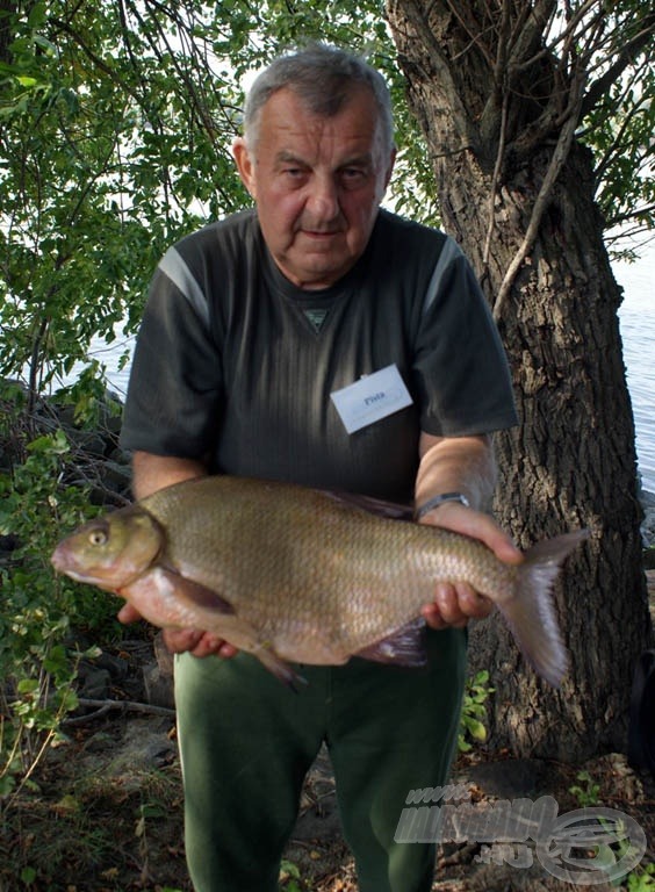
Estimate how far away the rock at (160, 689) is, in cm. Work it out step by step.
Endpoints: (152, 663), (157, 706)
Physical span ≈ 20.7 cm
Apparent span = √((157 − 152)² + (706 − 663)²) = 43 px
Focal length ≈ 920 px
Distance = focal length × physical span ÷ apparent span = 920 × 20.7 ÷ 43 = 442.9 cm
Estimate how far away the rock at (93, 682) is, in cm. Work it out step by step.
Endpoints: (94, 666), (94, 698)
Physical span ≈ 15.8 cm
Apparent span = 698 − 666 = 32 px
Distance = focal length × physical span ÷ apparent span = 920 × 15.8 ÷ 32 = 454.2 cm
